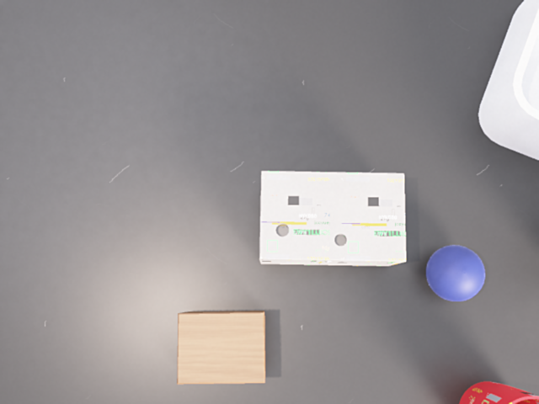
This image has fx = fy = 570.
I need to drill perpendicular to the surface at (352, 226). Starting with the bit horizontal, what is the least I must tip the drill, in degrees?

approximately 90°

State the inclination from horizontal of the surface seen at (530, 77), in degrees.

approximately 0°

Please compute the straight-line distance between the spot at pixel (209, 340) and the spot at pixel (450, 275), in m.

approximately 0.169m

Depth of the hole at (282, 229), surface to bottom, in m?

approximately 0.006m

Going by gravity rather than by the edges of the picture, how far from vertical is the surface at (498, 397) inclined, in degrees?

approximately 0°

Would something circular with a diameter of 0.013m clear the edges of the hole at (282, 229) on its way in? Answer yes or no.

no

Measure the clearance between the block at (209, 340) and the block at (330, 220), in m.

approximately 0.034m

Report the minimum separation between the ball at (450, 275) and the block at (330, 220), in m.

approximately 0.024m

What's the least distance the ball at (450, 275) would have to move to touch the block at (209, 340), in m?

approximately 0.118m

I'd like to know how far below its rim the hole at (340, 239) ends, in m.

approximately 0.006m

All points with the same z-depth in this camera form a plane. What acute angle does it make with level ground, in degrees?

approximately 9°

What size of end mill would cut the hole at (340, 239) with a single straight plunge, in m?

approximately 0.008m

